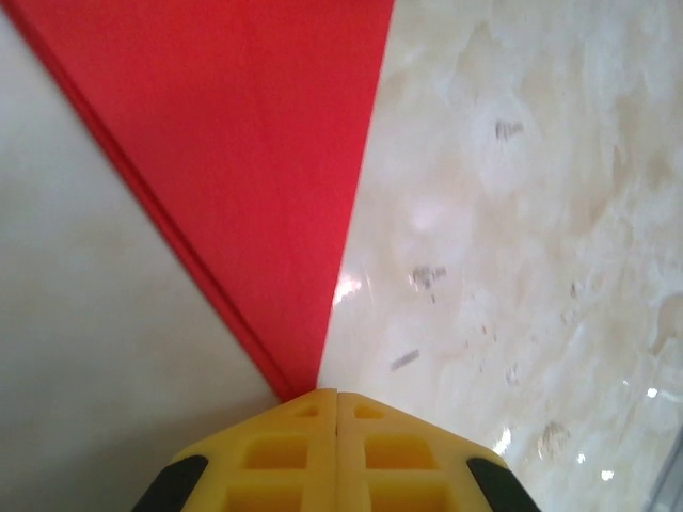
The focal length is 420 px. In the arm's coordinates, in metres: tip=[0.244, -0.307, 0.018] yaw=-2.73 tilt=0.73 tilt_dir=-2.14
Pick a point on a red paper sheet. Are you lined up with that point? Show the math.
Red paper sheet: pixel (228, 109)
Where the gripper would land if it went straight down: (326, 405)
Error right in the picture ~ -0.023 m
Error up in the picture ~ 0.063 m
Picture right, in the arm's axes = (cos(yaw), sin(yaw)) = (cos(-2.73), sin(-2.73)) = (-0.916, -0.400)
Picture up, in the arm's axes = (-sin(yaw), cos(yaw)) = (0.400, -0.916)
Move = error right * picture right + error up * picture up = -0.023 * (-0.916, -0.400) + 0.063 * (0.400, -0.916) = (0.046, -0.049) m
Goal = tip + move = (0.244, -0.307) + (0.046, -0.049) = (0.290, -0.356) m
Distance to move = sqrt(0.046**2 + (-0.049)**2) = 0.067 m
Lined up (within 0.02 m)? 0.067 >= 0.02, so no
